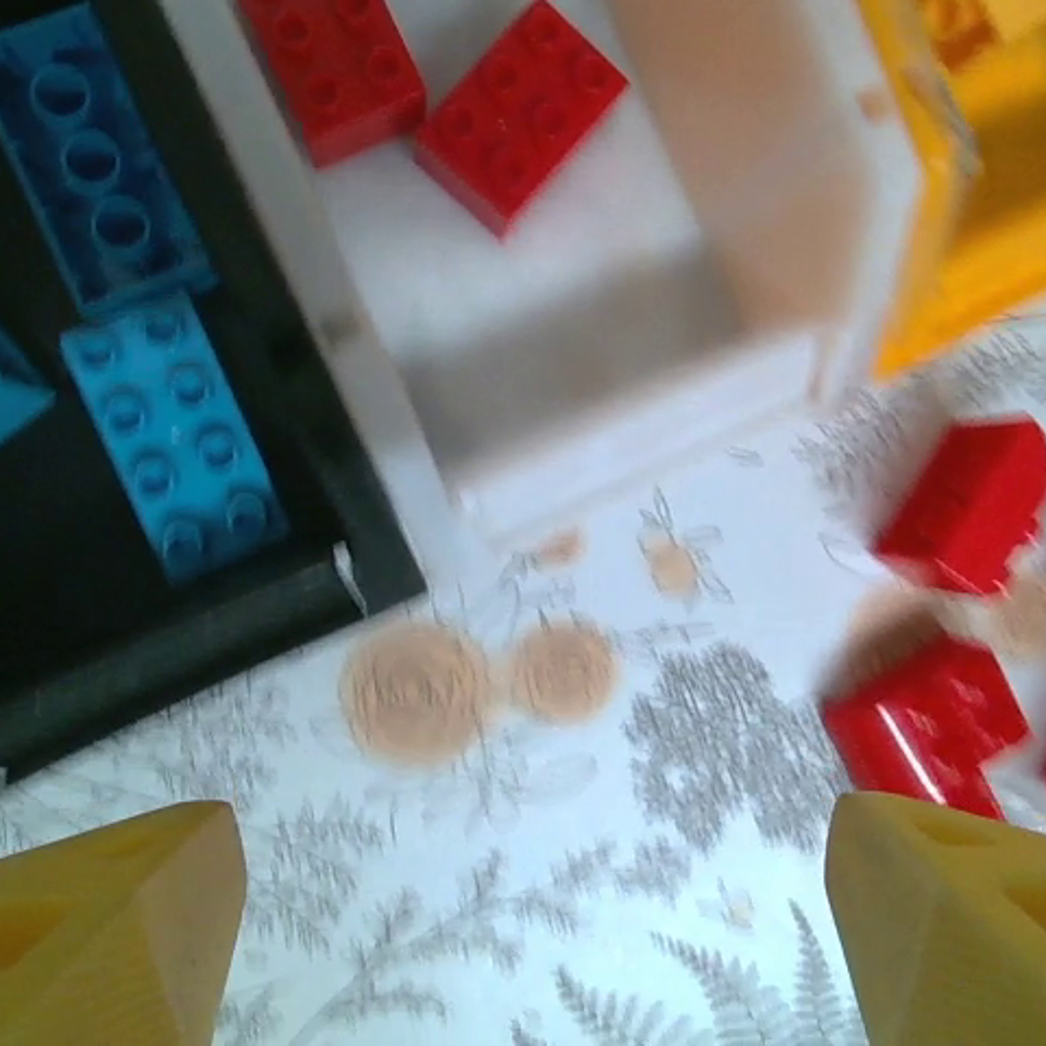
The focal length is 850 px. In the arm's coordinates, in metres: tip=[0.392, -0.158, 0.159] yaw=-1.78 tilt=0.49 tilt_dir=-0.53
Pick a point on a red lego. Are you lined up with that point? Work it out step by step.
Red lego: pixel (539, 92)
Where the gripper would land: (447, 653)
Error right in the picture ≈ 0.024 m
Error up in the picture ≈ 0.143 m
Picture right, in the arm's axes = (cos(yaw), sin(yaw)) = (cos(-1.78), sin(-1.78)) = (-0.208, -0.978)
Picture up, in the arm's axes = (-sin(yaw), cos(yaw)) = (0.978, -0.208)
Move = error right × picture right + error up × picture up = 0.024 × (-0.208, -0.978) + 0.143 × (0.978, -0.208) = (0.135, -0.053) m
Goal = tip + move = (0.392, -0.158) + (0.135, -0.053) = (0.527, -0.211) m
Distance to move = √(0.135² + (-0.053)²) = 0.145 m
Lined up (within 0.02 m)? 0.145 ≥ 0.02, so no
